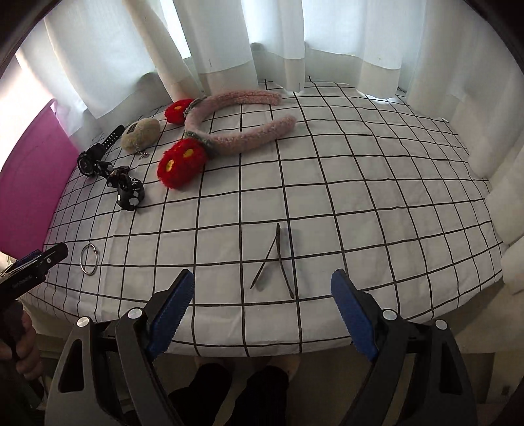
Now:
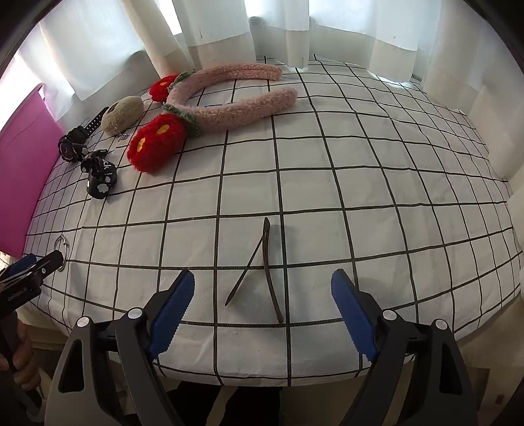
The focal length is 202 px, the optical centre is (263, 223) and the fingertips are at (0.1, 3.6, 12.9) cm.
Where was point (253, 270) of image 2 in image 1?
[270, 262]
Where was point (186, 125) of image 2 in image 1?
[206, 149]
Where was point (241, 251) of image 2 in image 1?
[259, 249]
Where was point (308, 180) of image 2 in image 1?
[307, 193]
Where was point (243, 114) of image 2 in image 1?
[254, 140]
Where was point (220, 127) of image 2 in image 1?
[234, 151]
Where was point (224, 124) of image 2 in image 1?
[238, 148]
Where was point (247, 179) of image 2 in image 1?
[260, 194]
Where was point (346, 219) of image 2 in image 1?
[336, 222]
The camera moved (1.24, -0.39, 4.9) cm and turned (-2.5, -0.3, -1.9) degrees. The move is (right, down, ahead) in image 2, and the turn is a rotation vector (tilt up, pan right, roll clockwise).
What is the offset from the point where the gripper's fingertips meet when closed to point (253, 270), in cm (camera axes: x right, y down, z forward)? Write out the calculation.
In image 1: (270, 262)
Lens distortion: small
Corrected for the turn = (270, 262) rotated by (2.5, 0.3, 1.9) degrees = (270, 253)
Disparity in x = 270 - 253 = 17 px
Pixels from centre = 270 - 263 = 7 px
Depth = (focal length * move right - pixels from centre * move ahead) / disparity = (202 * 1.24 - 7 * 4.9) / 17 = (250.48 - 34.3) / 17 = 216.18 / 17 = 12.7 cm
Right of the camera = (x - centre x) * depth / focal length = (253 - 263) * 12.7 / 202 = -0.6 cm
Down from the camera = (y - centre y) * depth / focal length = (270 - 223) * 12.7 / 202 = 3.0 cm
From the fingertips = (right, down, depth) - fingertips = (-0.6, 3.0, 12.7) - (0.1, 3.6, 12.9) = (-0.7, -0.6, -0.2) cm
Between the fingers? yes
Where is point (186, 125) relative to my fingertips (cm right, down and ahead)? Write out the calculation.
In image 1: (206, 149)
Lens distortion: too large to triangulate
Depth by eye: about 17.1 cm
Right of the camera: about -7.6 cm
Down from the camera: about -9.7 cm
From the fingertips = (right, down, depth) - fingertips = (-7.6, -9.7, 17.1) - (0.1, 3.6, 12.9) = (-7.7, -13.3, 4.2) cm
Between the fingers? no
